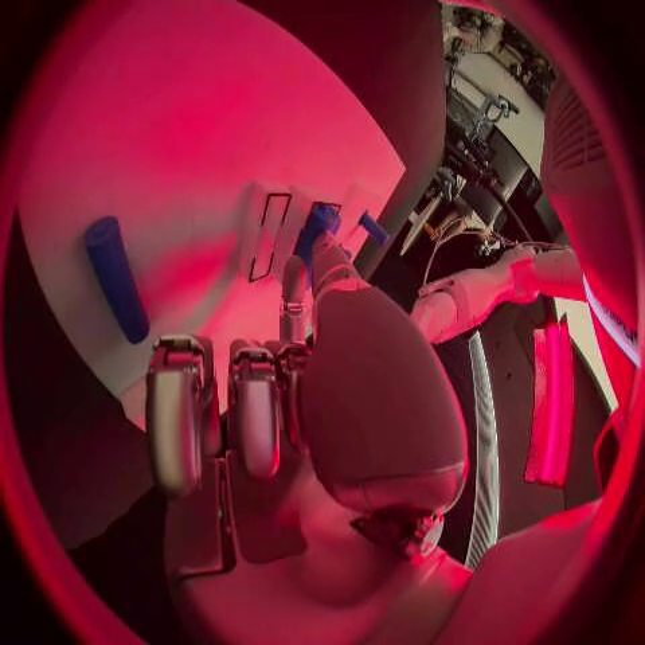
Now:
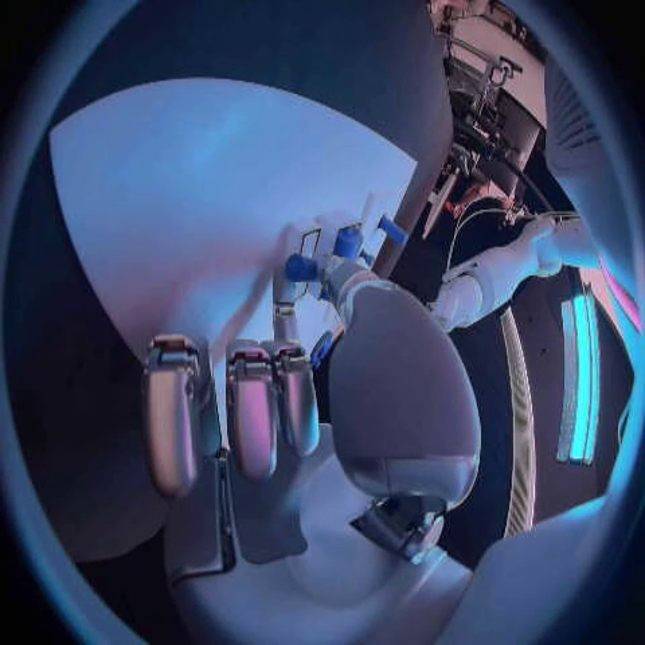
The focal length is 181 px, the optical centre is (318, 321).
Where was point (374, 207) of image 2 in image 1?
[356, 199]
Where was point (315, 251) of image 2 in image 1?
[283, 221]
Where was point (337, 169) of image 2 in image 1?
[320, 136]
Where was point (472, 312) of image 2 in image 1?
[446, 328]
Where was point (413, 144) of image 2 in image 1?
[404, 145]
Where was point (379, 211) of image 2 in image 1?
[362, 205]
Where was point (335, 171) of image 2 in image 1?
[317, 137]
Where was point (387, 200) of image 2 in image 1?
[371, 197]
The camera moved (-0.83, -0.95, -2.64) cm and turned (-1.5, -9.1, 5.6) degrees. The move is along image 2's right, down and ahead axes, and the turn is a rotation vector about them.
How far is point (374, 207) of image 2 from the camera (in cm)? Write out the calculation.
In image 1: (356, 199)
Lens distortion: too large to triangulate
Depth ≈ 21.0 cm
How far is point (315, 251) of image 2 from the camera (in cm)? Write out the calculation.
In image 1: (283, 221)
Lens distortion: too large to triangulate
Depth ≈ 14.0 cm
